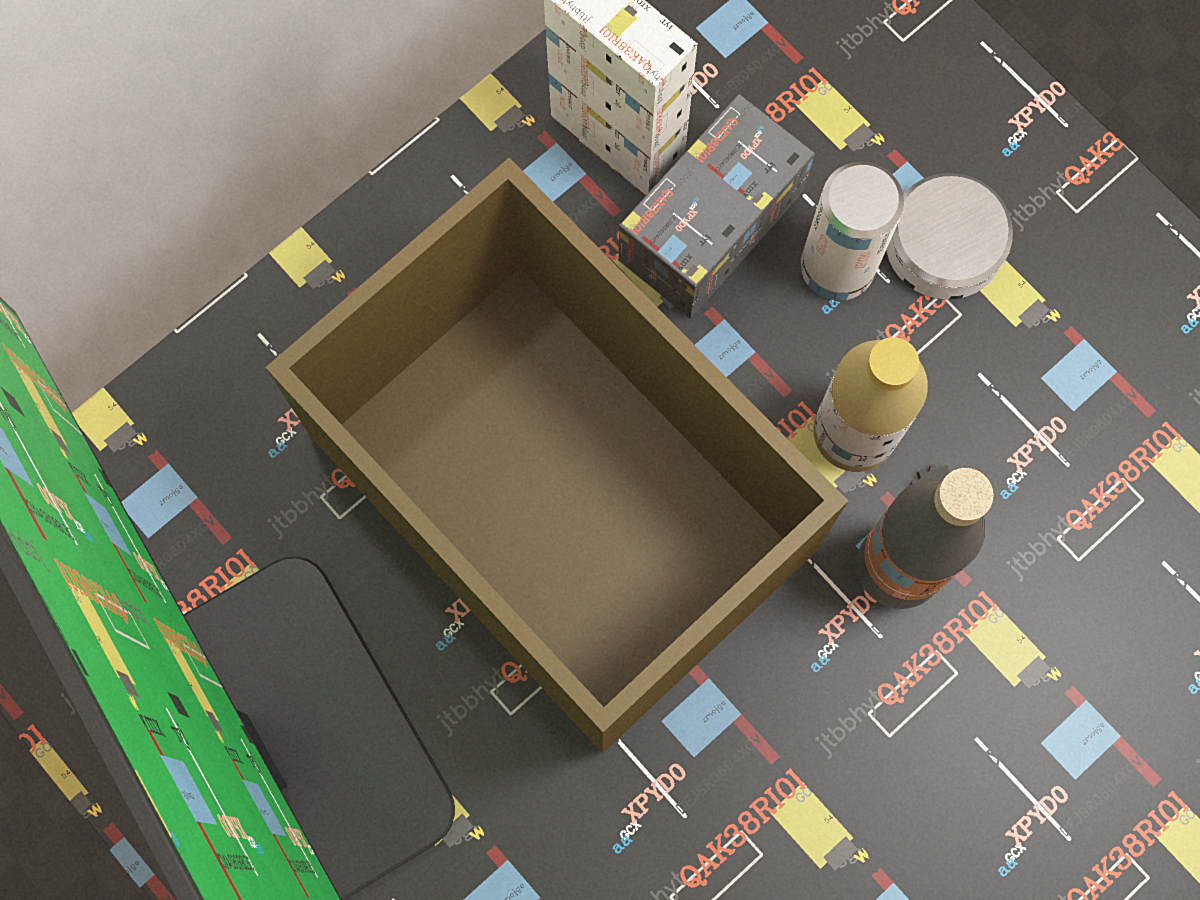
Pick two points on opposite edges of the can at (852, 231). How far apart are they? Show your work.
Physical size ~ 5.1 cm
Edges: (814, 216), (887, 246)
Size in the image = sqrt((887 - 814)**2 + (246 - 216)**2) = 79 px
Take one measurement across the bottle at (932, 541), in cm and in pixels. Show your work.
Physical size ~ 5.7 cm
Edges: (893, 502), (961, 570)
Size in the image = sqrt((961 - 893)**2 + (570 - 502)**2) = 96 px
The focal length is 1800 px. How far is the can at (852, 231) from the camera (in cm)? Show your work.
Depth = focal length * physical size / size in the image = 1800 * 5.1 / 79 = 116.2 cm
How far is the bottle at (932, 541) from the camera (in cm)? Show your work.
Depth = focal length * physical size / size in the image = 1800 * 5.7 / 96 = 106.9 cm
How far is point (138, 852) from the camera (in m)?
1.19
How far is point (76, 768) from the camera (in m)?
1.20
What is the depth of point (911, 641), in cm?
122.0
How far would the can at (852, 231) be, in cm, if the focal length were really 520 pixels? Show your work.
Depth = focal length * physical size / size in the image = 520 * 5.1 / 79 = 33.6 cm
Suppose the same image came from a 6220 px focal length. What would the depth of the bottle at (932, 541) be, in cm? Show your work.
Depth = focal length * physical size / size in the image = 6220 * 5.7 / 96 = 369.3 cm
